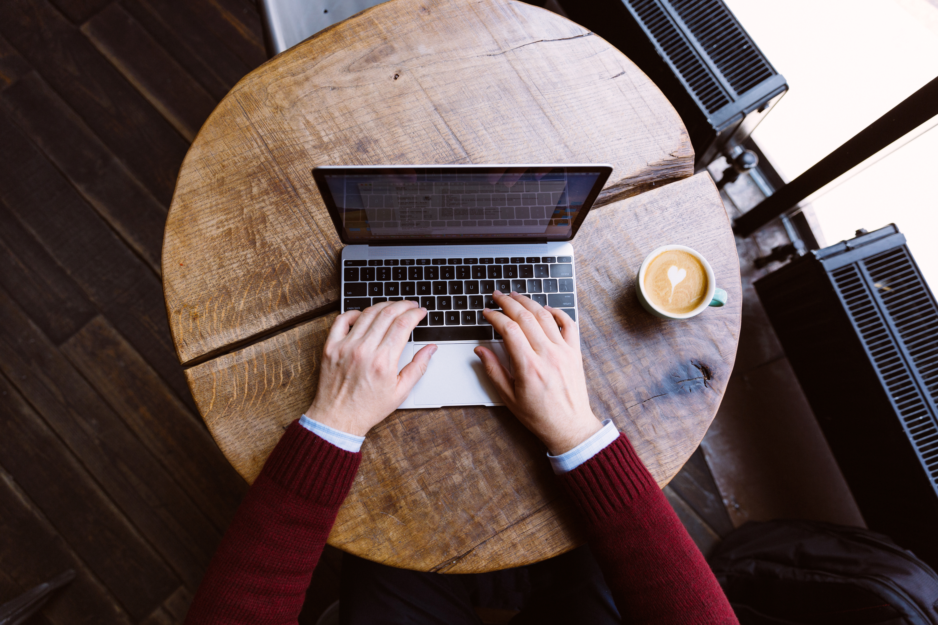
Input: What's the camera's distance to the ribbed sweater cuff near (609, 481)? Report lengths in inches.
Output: Approx. 23.6 inches.
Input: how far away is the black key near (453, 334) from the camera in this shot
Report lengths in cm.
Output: Approx. 64.2 centimeters.
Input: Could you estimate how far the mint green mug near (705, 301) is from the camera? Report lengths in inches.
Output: Approx. 24.7 inches.
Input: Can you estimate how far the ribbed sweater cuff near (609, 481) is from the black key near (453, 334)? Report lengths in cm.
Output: Approx. 23.0 centimeters.
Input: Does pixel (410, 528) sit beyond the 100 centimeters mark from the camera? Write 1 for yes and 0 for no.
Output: 0
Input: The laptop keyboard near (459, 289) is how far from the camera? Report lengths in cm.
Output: Approx. 65.0 centimeters.
